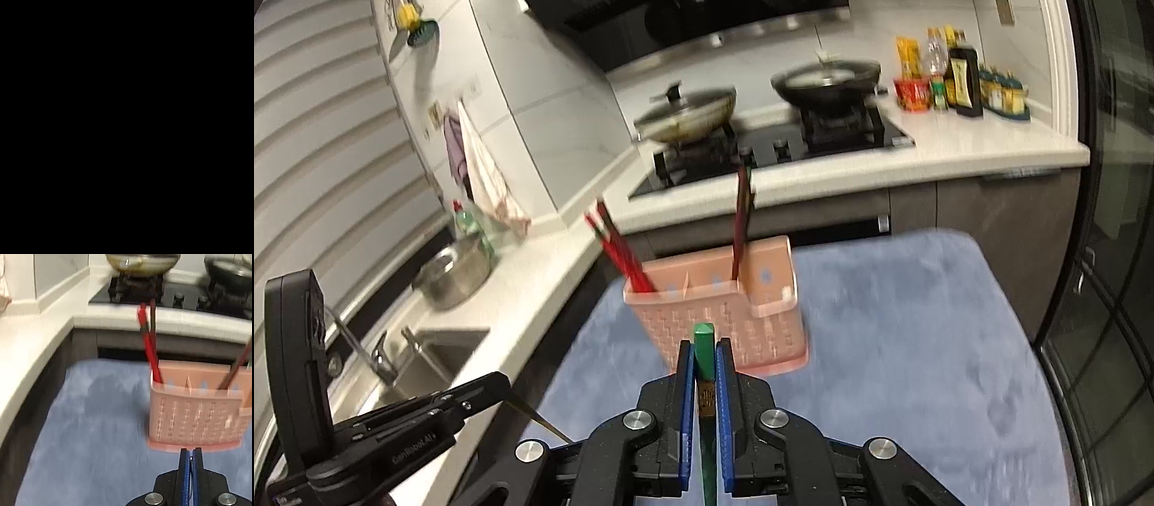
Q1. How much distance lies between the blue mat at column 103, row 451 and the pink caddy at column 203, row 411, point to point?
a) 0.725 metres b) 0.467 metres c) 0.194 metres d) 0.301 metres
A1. c)

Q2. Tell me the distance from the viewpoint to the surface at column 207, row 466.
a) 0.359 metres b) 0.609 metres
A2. a)

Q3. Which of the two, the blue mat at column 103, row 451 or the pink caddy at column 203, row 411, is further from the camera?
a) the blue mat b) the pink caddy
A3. a)

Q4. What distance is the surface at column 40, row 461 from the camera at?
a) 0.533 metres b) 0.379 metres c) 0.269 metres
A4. b)

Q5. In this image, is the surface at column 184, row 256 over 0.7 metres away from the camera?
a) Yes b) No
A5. a)

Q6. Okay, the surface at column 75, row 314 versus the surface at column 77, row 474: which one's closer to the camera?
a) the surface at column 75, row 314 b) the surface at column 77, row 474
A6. b)

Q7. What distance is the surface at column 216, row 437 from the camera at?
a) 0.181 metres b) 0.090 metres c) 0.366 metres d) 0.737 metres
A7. c)

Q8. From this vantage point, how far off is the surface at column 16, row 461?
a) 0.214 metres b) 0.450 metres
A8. b)

